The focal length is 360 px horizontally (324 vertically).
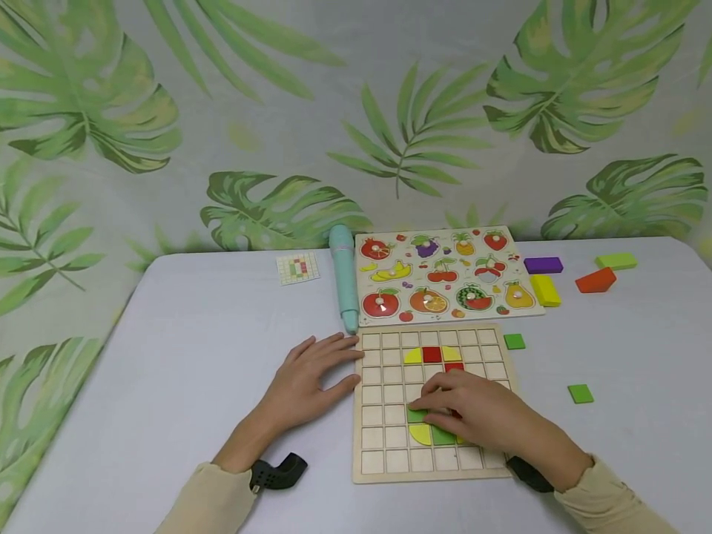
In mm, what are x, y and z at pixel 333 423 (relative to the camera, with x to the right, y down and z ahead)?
(-28, 220, 458)

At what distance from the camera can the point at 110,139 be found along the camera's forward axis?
0.51 m

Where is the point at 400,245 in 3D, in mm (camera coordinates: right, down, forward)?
(83, -44, 664)

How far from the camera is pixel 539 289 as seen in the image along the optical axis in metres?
0.55

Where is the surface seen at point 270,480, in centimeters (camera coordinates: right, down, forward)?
(-9.2, 25.7, 39.8)

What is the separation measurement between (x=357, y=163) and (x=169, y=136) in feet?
0.84

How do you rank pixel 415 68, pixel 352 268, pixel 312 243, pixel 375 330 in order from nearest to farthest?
pixel 415 68, pixel 375 330, pixel 352 268, pixel 312 243

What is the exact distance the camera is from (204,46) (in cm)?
41.8

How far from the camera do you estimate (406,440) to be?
43.7 centimetres

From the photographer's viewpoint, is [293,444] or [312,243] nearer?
[293,444]

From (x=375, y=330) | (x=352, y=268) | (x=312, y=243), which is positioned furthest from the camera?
(x=312, y=243)

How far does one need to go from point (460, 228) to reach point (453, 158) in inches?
7.13

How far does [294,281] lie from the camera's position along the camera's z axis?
638mm

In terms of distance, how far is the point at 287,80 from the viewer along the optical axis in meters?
0.44

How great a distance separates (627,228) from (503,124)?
39.8 centimetres

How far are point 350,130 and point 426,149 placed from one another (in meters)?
0.12

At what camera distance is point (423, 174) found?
57.0cm

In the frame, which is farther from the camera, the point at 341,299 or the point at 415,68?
the point at 341,299

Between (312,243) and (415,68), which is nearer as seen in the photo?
(415,68)

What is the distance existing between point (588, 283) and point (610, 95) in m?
0.31

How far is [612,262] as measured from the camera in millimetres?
577

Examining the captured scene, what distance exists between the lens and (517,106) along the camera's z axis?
465mm

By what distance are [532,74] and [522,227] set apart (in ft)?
1.03
